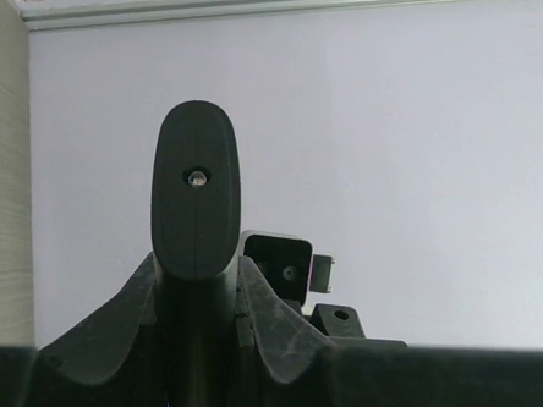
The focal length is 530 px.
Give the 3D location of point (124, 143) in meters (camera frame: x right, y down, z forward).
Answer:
(-0.247, -0.100, 0.856)

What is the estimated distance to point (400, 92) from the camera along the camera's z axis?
3.010 feet

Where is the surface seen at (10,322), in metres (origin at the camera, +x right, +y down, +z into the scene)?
(-0.357, 0.163, 0.684)

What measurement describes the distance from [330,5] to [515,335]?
61.5 centimetres

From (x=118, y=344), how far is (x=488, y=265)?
0.897m

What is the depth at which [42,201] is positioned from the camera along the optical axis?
82.3 centimetres

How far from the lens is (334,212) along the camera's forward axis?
2.889 ft

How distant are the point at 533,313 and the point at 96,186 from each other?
0.730 metres

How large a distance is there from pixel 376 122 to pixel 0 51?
23.58 inches

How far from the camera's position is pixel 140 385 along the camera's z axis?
0.071 meters

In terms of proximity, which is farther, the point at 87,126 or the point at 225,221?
the point at 87,126

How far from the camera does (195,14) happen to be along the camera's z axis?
88.8 centimetres

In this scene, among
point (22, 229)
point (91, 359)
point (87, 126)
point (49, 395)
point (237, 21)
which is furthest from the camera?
point (237, 21)

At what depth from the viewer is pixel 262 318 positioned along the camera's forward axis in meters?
0.094

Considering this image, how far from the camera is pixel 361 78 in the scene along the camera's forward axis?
2.999 feet

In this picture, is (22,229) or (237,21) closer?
(22,229)

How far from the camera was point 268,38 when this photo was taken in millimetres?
908

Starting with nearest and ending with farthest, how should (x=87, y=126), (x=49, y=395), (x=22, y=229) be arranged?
(x=49, y=395) < (x=22, y=229) < (x=87, y=126)

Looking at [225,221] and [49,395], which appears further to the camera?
[225,221]

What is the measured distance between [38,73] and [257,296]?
877 millimetres

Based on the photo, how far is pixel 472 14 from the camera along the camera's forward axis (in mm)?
950

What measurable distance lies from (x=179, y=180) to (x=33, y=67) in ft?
2.913

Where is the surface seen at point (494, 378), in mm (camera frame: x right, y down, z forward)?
(14, 11, 36)
